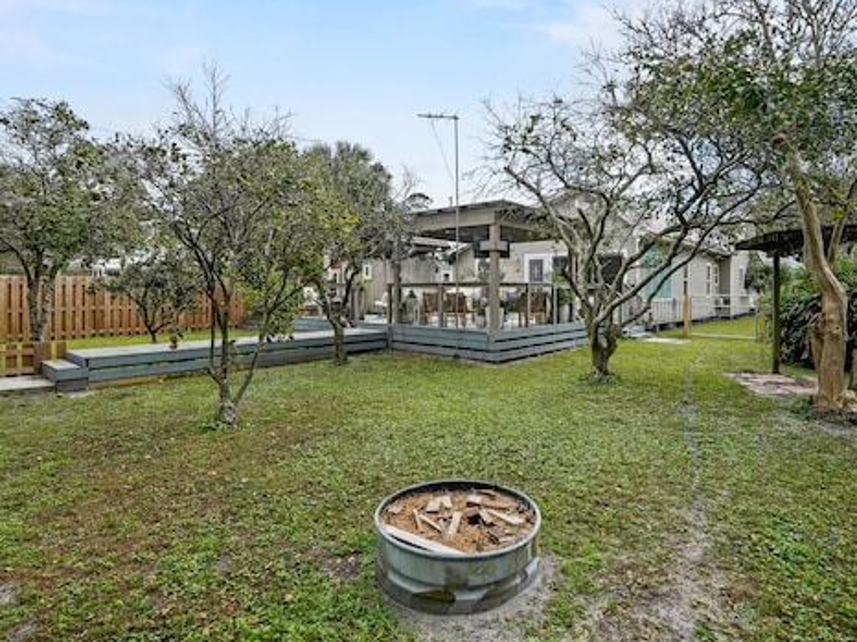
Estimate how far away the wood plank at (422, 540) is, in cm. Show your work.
Endpoints: (380, 527), (459, 555)
Actual size ~ 38.0 cm
Size in the image = sqrt((459 - 380)**2 + (555 - 527)**2) = 84 px
Focal length ~ 510 px
Distance from the camera = focal length * actual size / size in the image = 510 * 38.0 / 84 = 230.7 cm
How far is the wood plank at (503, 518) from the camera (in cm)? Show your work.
Endpoints: (482, 512), (524, 523)
Actual size ~ 21.8 cm
Size in the image = sqrt((524 - 482)**2 + (523 - 512)**2) = 43 px
Distance from the camera = focal length * actual size / size in the image = 510 * 21.8 / 43 = 258.6 cm
